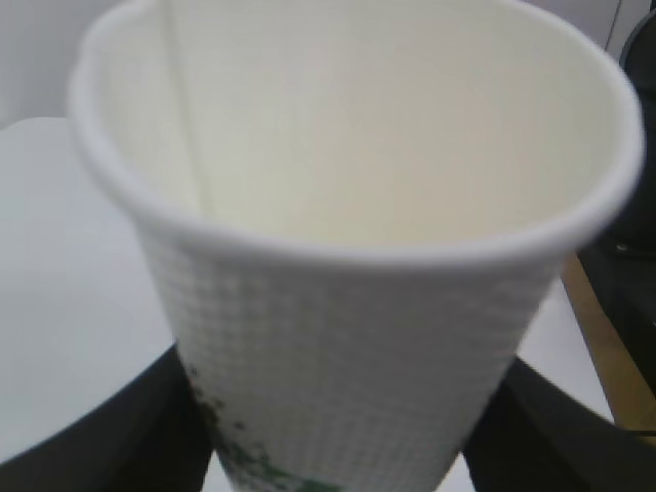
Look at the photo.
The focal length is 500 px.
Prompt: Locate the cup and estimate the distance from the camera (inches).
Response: <359, 328>, 2 inches

